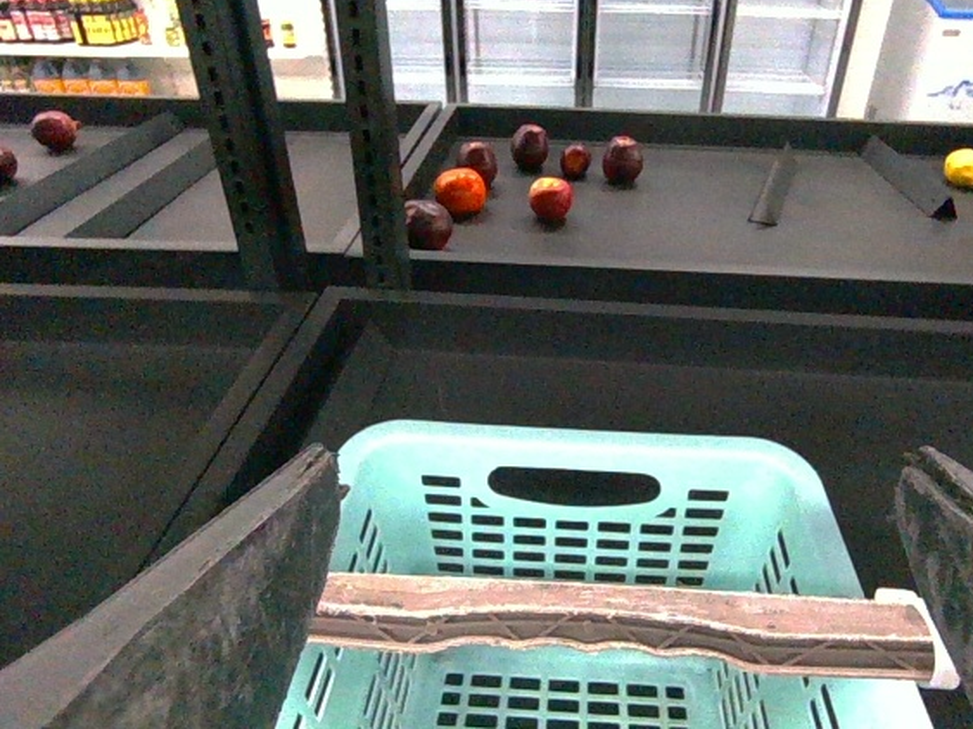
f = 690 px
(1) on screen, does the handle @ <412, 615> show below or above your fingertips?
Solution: below
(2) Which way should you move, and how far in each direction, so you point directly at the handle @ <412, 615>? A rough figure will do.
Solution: left: 2 inches, then down: 5 inches
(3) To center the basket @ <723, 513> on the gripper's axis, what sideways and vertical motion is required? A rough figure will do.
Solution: right: 4 inches, then down: 11 inches
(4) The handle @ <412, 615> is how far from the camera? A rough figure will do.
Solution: roughly 9 inches
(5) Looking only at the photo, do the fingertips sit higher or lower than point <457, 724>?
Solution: higher
